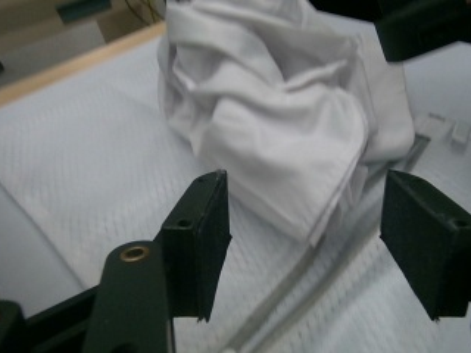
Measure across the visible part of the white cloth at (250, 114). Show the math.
Real size ≈ 12.4 cm
Endpoints: (205, 160), (333, 32)
Size in the image = √((333 - 205)² + (160 - 32)²) = 181 px
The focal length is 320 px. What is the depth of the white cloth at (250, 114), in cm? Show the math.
Distance from the camera = focal length · real size / size in the image = 320 · 12.4 / 181 = 21.9 cm
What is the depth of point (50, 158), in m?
0.278
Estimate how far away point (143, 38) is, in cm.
48.3
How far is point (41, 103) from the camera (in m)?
0.342
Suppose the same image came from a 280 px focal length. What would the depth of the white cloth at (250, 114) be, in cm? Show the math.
Distance from the camera = focal length · real size / size in the image = 280 · 12.4 / 181 = 19.2 cm
